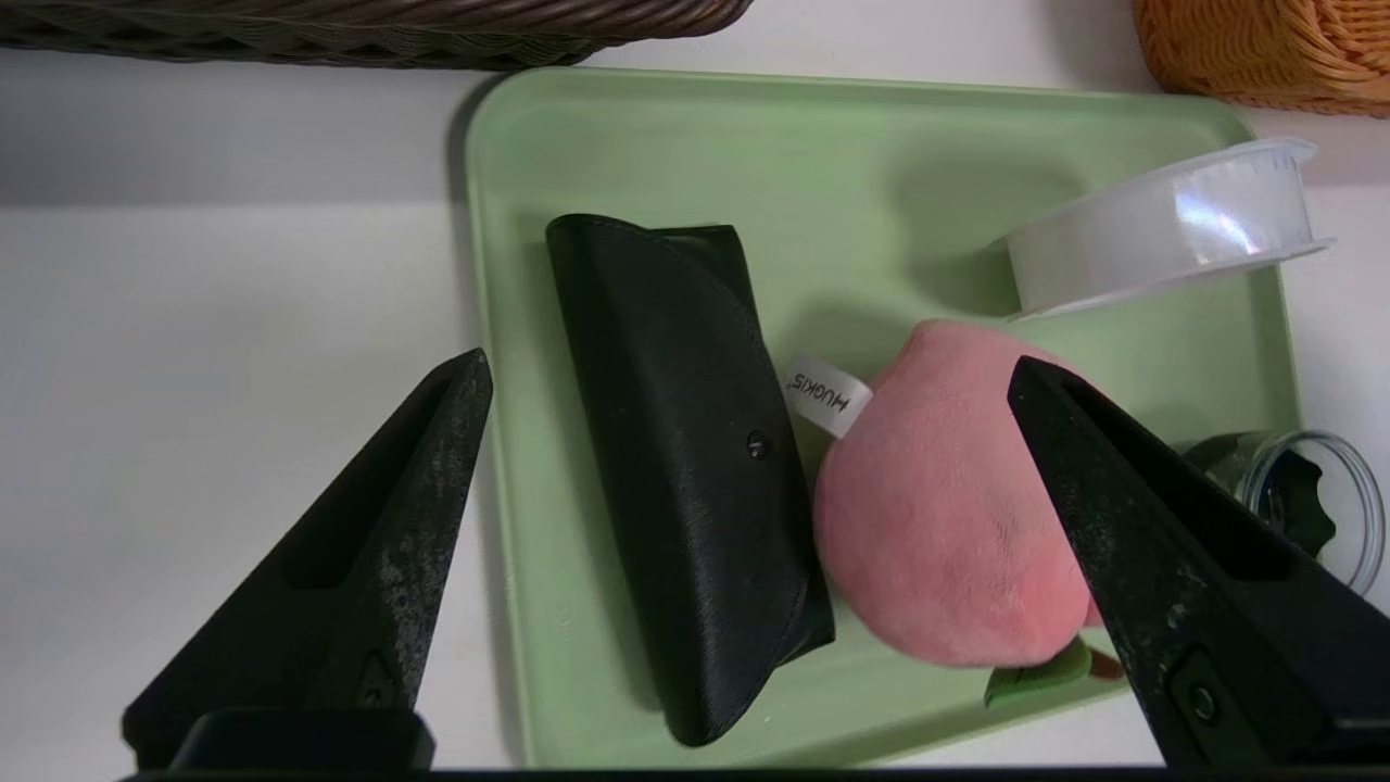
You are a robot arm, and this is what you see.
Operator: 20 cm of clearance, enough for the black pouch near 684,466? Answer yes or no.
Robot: Yes.
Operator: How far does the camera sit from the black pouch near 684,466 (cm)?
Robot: 22.3
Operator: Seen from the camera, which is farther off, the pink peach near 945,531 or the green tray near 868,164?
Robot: green tray
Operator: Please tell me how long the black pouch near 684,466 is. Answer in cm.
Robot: 15.6
